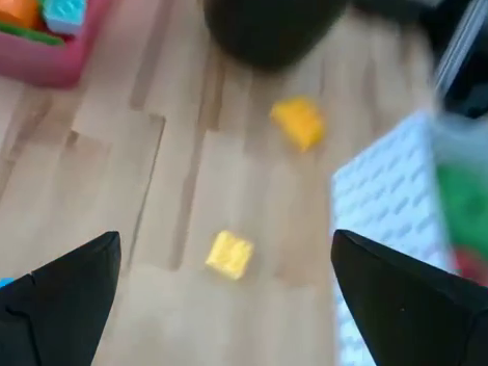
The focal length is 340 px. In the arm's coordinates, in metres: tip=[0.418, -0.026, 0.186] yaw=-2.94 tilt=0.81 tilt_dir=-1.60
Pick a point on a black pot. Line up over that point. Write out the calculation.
Black pot: at (271, 32)
Where the gripper would land: (156, 302)
Offset right in the picture ≈ 0.095 m
Offset up in the picture ≈ 0.260 m
Picture right, in the arm's axes = (cos(yaw), sin(yaw)) = (cos(-2.94), sin(-2.94)) = (-0.980, -0.200)
Picture up, in the arm's axes = (-sin(yaw), cos(yaw)) = (0.200, -0.980)
Move = offset right × picture right + offset up × picture up = 0.095 × (-0.980, -0.200) + 0.260 × (0.200, -0.980) = (-0.041, -0.274) m
Goal = tip + move = (0.418, -0.026) + (-0.041, -0.274) = (0.377, -0.300) m
Distance to move = √((-0.041)² + (-0.274)²) = 0.277 m
Lined up to begin with (within 0.02 m)? 0.277 ≥ 0.02, so no
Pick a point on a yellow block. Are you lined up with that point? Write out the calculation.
Yellow block: at (229, 254)
Where the gripper would land: (156, 302)
Offset right in the picture ≈ 0.059 m
Offset up in the picture ≈ 0.040 m
Picture right, in the arm's axes = (cos(yaw), sin(yaw)) = (cos(-2.94), sin(-2.94)) = (-0.980, -0.200)
Picture up, in the arm's axes = (-sin(yaw), cos(yaw)) = (0.200, -0.980)
Move = offset right × picture right + offset up × picture up = 0.059 × (-0.980, -0.200) + 0.040 × (0.200, -0.980) = (-0.050, -0.051) m
Goal = tip + move = (0.418, -0.026) + (-0.050, -0.051) = (0.368, -0.077) m
Distance to move = √((-0.050)² + (-0.051)²) = 0.071 m
Lined up (within 0.02 m)? 0.071 ≥ 0.02, so no
